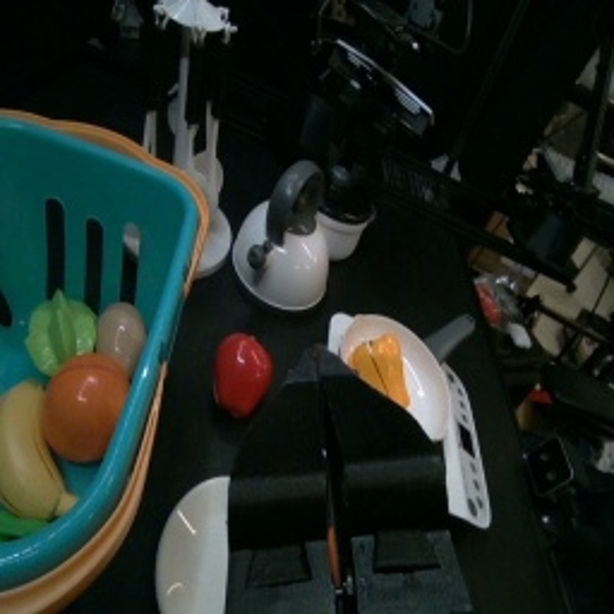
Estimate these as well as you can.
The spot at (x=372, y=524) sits 0.068 m from the camera.
